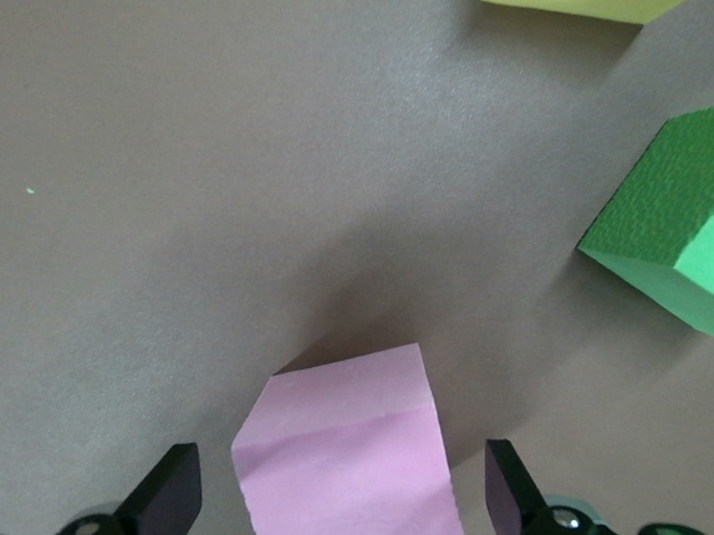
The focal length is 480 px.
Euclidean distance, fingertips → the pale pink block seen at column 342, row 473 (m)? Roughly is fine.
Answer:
Approx. 0.03 m
